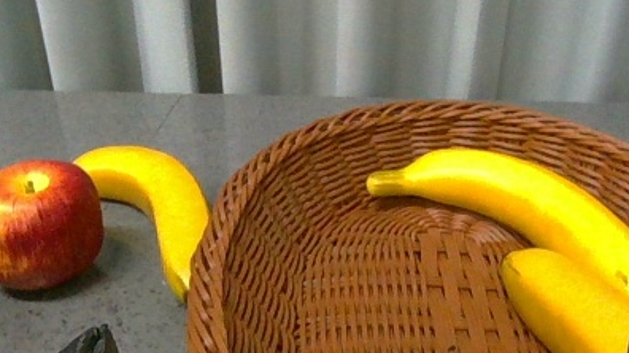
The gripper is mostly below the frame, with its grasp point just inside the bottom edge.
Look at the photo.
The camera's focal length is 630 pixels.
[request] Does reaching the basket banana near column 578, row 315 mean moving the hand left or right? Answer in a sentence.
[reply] Relative to the gripper, the basket banana near column 578, row 315 is on the right.
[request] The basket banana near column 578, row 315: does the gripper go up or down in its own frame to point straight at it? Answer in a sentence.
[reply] For pointing at the basket banana near column 578, row 315, the required vertical shift in the gripper's own frame is down.
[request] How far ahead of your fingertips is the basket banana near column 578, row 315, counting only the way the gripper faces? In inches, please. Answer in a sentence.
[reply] The forward distance from the fingertips along the gripper's axis to the basket banana near column 578, row 315 is 5.4 in.
